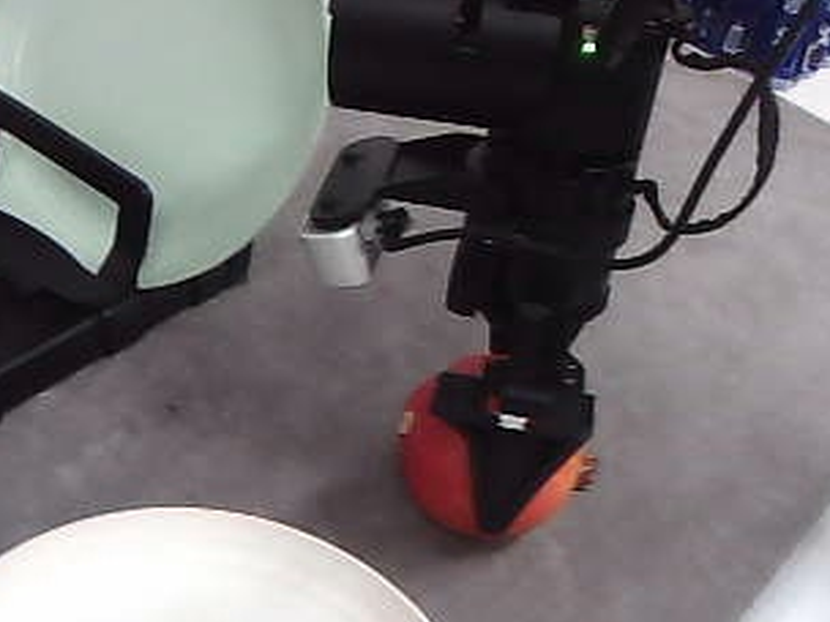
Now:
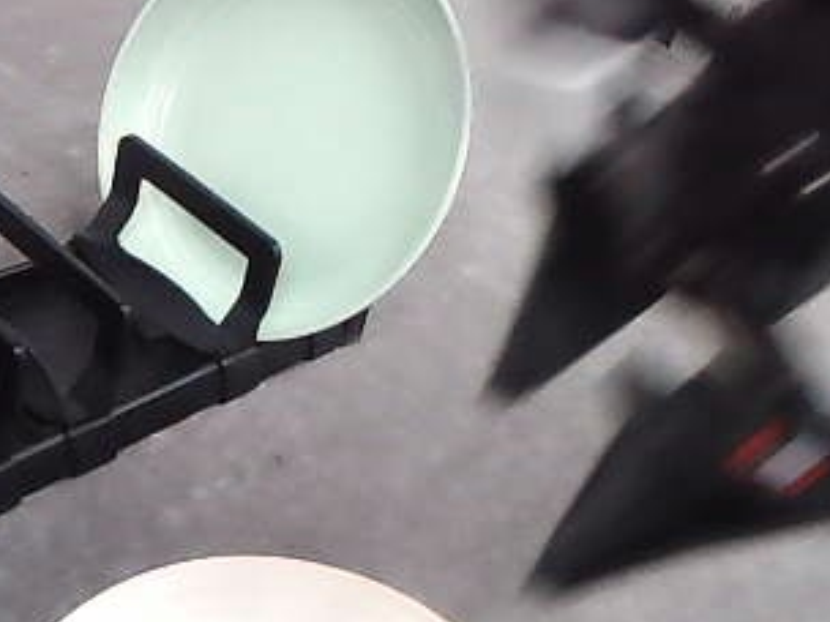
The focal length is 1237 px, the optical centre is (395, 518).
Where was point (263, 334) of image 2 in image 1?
[143, 281]
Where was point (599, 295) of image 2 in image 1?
moved
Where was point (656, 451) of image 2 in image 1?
moved
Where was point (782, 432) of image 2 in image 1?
moved
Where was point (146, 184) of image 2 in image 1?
[4, 134]
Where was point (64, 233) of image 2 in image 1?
out of view
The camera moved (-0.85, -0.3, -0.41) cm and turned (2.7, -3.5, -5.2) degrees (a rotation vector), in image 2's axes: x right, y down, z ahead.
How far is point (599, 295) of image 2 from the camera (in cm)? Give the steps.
In image 1: it moved, so can't triangulate
Depth by eye ≈ 33.0 cm
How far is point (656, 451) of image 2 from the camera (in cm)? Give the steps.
In image 1: it moved, so can't triangulate
Depth by eye ≈ 30.8 cm
